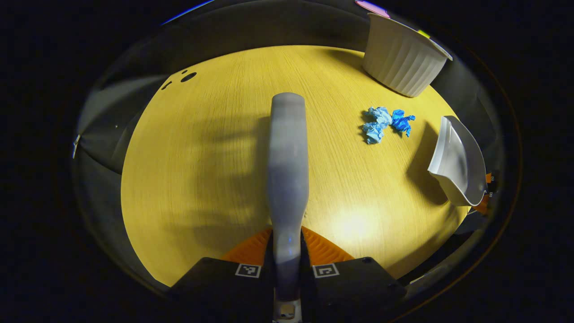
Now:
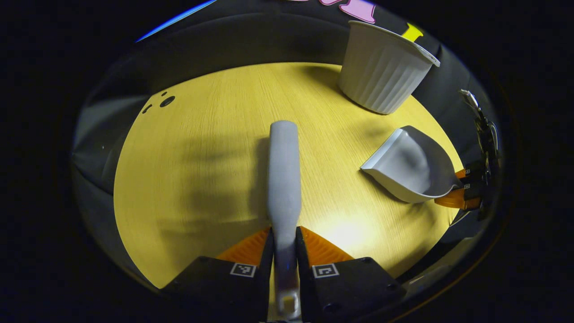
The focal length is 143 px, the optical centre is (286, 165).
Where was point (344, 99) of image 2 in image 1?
[371, 80]
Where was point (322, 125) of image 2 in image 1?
[348, 101]
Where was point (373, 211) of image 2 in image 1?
[397, 191]
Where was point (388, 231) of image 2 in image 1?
[409, 216]
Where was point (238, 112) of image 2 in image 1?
[263, 85]
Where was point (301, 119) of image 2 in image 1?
[326, 93]
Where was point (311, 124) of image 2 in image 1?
[337, 99]
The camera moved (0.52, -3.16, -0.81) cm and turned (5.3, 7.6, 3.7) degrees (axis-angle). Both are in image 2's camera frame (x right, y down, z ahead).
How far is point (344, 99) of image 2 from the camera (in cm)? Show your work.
Same point in image 1: (371, 80)
Lens distortion: too large to triangulate
Depth by eye ≈ 28.8 cm
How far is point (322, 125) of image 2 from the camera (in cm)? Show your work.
Same point in image 1: (348, 101)
Lens distortion: too large to triangulate
Depth by eye ≈ 24.1 cm
